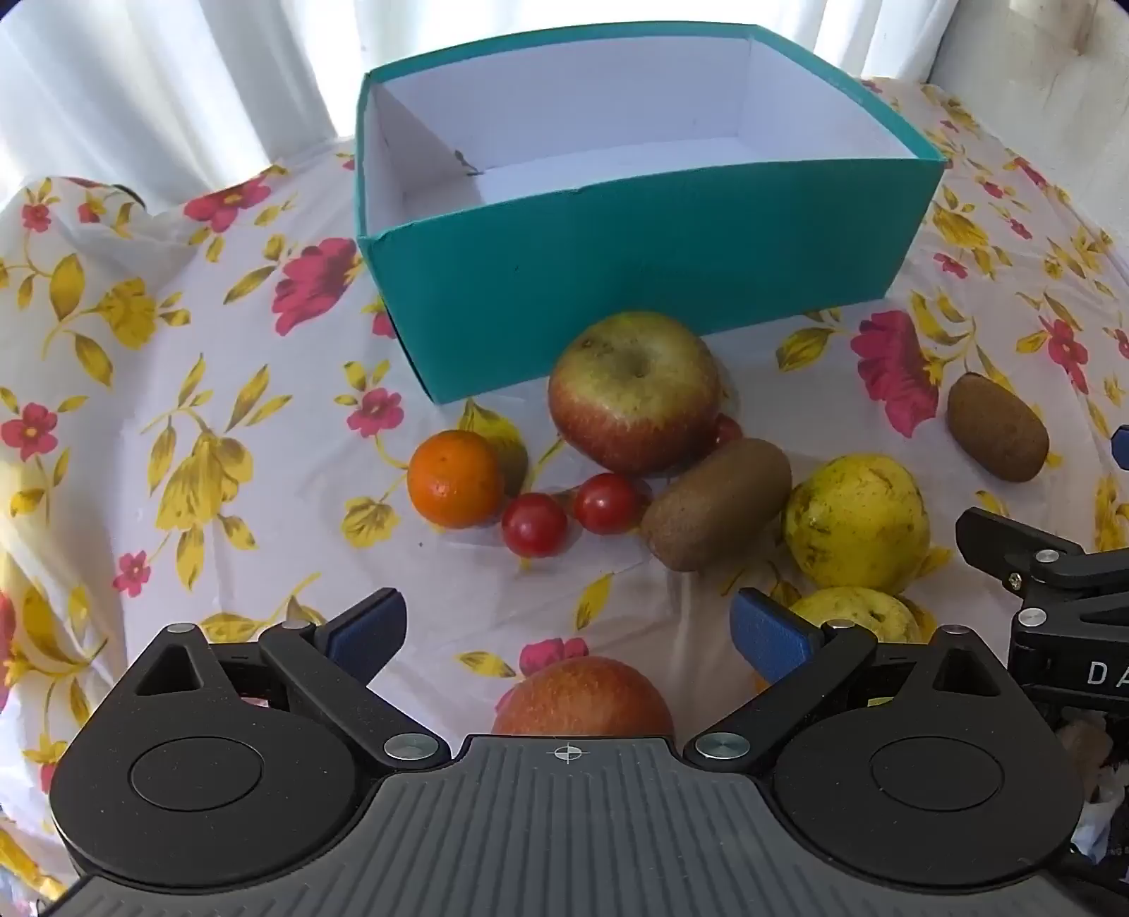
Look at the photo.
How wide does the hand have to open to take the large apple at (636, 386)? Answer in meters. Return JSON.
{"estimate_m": 0.065}
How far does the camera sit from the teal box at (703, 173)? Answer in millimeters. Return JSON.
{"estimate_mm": 170}
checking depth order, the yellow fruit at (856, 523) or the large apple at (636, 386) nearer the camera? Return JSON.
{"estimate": "yellow fruit"}
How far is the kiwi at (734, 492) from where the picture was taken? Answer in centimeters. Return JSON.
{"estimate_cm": 18.8}
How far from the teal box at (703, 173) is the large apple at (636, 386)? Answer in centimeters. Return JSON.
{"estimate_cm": 8.6}
